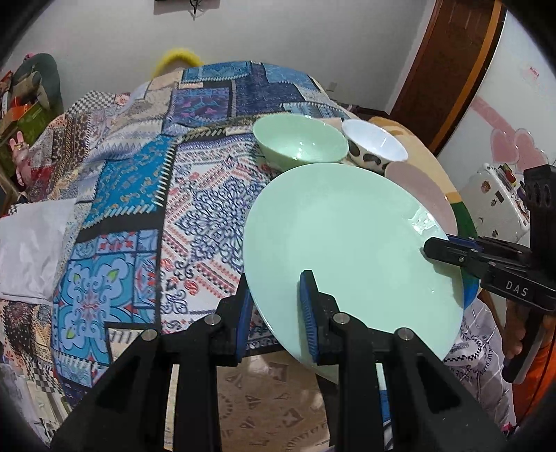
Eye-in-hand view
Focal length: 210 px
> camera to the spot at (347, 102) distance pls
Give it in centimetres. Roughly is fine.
179
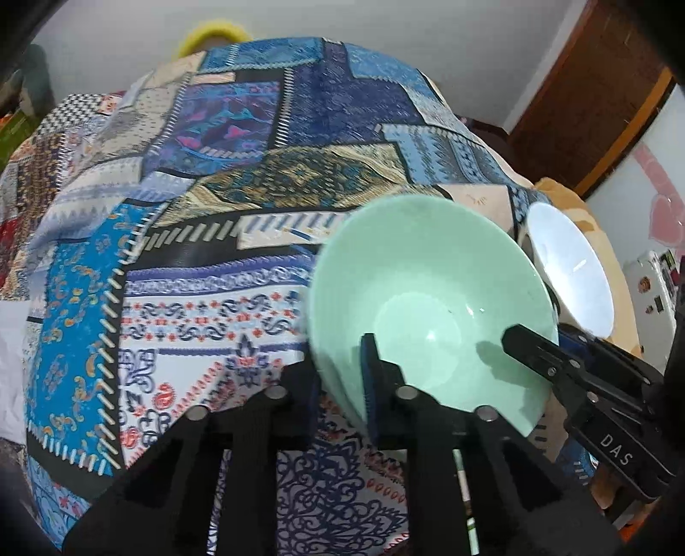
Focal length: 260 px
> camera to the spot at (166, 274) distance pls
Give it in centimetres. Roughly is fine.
14
